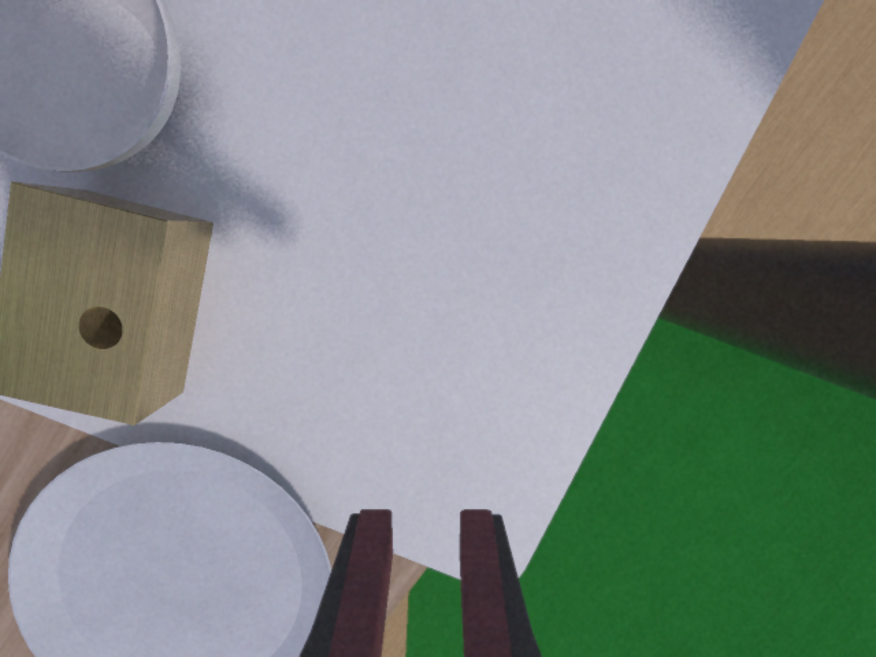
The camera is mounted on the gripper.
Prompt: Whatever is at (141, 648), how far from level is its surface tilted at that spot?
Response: around 0 degrees

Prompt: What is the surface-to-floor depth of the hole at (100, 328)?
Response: around 0.9 in

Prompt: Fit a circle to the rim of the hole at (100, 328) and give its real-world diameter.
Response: around 0.6 in

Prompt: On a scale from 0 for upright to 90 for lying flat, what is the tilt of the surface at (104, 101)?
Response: around 90 degrees

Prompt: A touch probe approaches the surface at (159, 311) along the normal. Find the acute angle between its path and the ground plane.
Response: around 1 degree

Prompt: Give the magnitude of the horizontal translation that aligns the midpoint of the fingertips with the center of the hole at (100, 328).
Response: around 4.7 in

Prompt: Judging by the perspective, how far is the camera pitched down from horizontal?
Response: around 80 degrees

